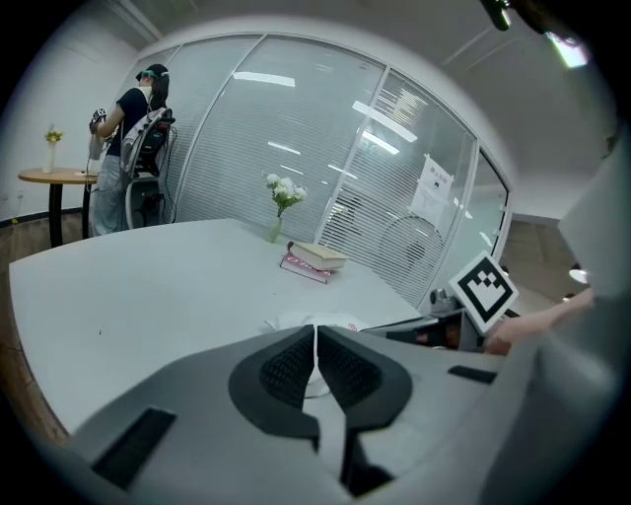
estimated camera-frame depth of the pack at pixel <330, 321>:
21.2 centimetres
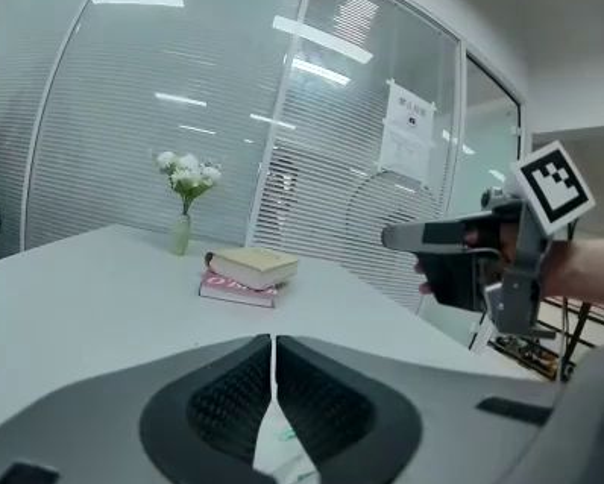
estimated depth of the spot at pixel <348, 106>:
99.1 centimetres
